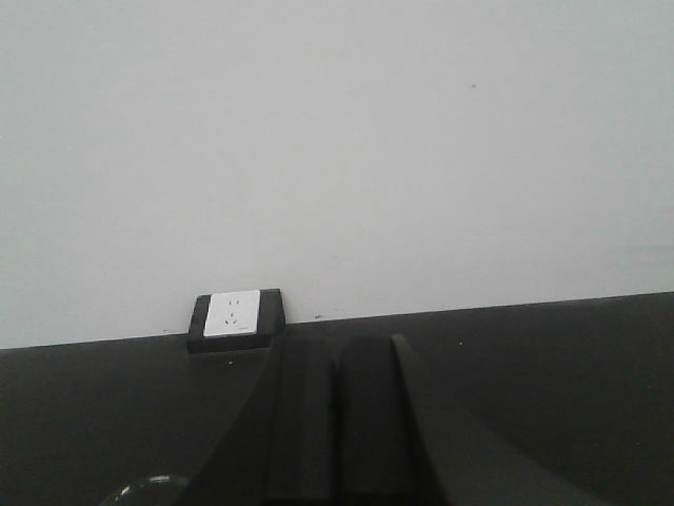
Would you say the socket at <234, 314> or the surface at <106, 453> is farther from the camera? the socket at <234, 314>
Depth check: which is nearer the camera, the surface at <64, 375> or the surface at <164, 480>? the surface at <164, 480>
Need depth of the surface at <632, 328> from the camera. 747 mm
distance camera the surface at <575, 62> 791 mm
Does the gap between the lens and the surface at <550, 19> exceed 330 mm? yes
